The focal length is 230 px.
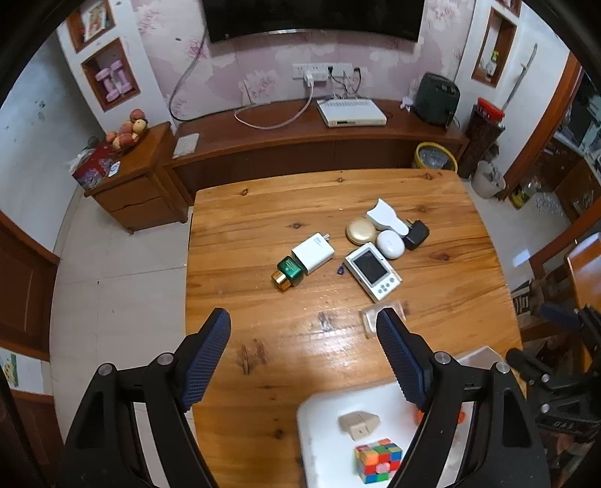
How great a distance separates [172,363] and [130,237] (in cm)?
155.4

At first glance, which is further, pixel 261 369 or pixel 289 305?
pixel 289 305

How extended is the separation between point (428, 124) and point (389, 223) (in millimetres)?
1131

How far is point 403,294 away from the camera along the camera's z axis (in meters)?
0.36

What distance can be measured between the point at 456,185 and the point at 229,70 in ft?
3.88

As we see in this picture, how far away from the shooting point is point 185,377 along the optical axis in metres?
0.07

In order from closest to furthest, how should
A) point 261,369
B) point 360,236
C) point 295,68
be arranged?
point 261,369 → point 360,236 → point 295,68

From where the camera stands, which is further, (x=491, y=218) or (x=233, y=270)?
(x=491, y=218)

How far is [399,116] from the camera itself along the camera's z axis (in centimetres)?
107.8

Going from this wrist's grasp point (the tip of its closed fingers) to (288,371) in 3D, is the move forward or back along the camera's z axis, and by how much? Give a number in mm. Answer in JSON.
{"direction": "forward", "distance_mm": 183}

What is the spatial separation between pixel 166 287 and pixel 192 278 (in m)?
0.86

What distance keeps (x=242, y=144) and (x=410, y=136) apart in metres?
0.85

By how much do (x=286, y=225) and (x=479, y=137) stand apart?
4.722 ft

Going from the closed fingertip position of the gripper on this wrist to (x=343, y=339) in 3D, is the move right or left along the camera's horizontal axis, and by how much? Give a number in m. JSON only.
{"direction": "right", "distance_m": 0.065}

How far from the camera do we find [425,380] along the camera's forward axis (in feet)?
0.21

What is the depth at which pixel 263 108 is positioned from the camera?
1111mm

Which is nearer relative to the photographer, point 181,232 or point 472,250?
point 472,250

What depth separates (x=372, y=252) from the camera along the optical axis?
1.211 feet

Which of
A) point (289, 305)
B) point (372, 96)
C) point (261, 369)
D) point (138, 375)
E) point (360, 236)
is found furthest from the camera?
point (372, 96)

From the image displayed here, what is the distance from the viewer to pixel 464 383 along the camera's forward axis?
56 millimetres

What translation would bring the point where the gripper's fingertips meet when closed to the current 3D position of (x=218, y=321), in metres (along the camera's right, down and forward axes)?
(-0.039, -0.002, -0.031)

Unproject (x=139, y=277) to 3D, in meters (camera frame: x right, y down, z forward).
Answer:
(-0.926, 0.150, 1.079)

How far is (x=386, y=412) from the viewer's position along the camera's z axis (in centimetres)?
27.6

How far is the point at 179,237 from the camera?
3.886 ft

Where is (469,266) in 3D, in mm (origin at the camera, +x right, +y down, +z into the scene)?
(342, 31, 379)

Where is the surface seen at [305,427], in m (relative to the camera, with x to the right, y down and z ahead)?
(0.005, 0.233, 0.240)

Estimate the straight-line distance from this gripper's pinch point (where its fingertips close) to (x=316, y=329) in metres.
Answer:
0.23
